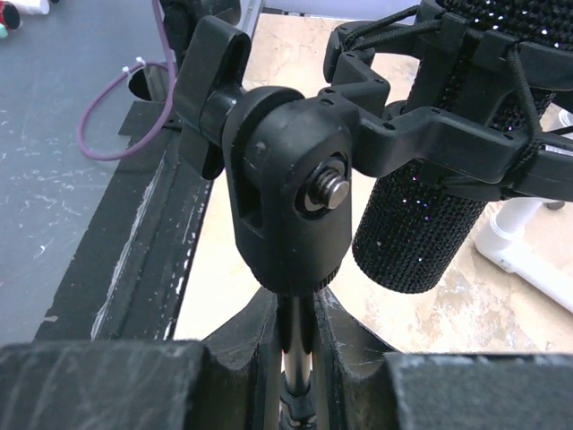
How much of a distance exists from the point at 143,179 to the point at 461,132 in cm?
42.1

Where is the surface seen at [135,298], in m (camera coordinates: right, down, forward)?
(-0.140, 0.078, 0.366)

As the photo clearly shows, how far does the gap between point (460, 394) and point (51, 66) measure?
0.681 meters

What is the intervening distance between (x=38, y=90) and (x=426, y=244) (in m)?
0.586

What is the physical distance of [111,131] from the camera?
49.3 cm

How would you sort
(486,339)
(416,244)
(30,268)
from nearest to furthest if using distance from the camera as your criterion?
(416,244) < (486,339) < (30,268)

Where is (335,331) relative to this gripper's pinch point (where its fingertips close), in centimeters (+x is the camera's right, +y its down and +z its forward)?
(0.7, -0.1, -5.7)

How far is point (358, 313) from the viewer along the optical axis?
365 mm

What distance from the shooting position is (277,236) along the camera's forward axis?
0.065 metres

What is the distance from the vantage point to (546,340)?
0.349 metres

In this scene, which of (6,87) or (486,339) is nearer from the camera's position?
(486,339)

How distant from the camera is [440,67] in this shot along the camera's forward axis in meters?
0.093

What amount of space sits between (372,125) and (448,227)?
2.49 inches

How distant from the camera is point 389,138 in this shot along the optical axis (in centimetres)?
7.2

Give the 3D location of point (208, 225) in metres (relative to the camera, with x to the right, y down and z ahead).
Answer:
(-0.083, 0.011, 0.421)

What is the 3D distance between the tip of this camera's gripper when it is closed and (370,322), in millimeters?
236

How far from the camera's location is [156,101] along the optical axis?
0.531 metres

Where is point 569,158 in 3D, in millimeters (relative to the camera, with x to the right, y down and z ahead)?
(59, -12, 77)

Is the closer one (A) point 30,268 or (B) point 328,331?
(B) point 328,331

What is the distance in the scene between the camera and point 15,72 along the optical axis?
0.559 metres

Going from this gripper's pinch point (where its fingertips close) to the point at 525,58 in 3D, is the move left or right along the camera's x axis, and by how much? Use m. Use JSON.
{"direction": "right", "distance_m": 0.048}

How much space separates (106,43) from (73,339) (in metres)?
0.464

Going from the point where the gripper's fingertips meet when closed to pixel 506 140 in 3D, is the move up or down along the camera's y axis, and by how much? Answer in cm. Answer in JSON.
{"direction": "up", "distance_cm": 4.3}

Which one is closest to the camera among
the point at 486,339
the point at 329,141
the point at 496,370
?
the point at 496,370

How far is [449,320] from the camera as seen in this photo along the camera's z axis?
1.184ft

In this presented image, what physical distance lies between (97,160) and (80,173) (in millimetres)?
24

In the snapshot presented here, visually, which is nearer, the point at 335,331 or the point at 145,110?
the point at 335,331
